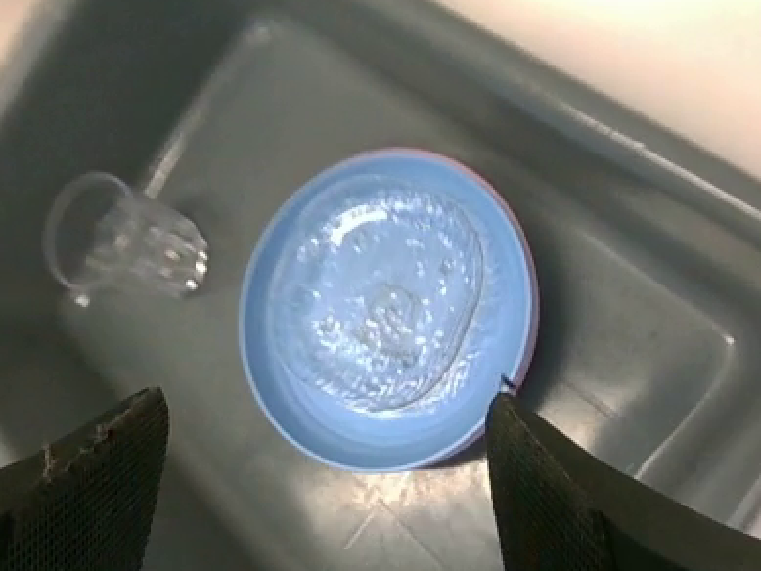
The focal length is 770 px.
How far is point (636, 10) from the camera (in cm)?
47.5
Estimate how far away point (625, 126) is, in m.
0.318
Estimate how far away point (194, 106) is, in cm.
62.4
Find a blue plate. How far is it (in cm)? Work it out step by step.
Position in the image: (390, 304)
Edge pixels: (388, 149), (388, 470)
Apparent size = 470 - 149 = 321 px
True size ≈ 19.8 cm
Distance from the camera = focal length · true size / apparent size = 770 · 19.8 / 321 = 47.5 cm
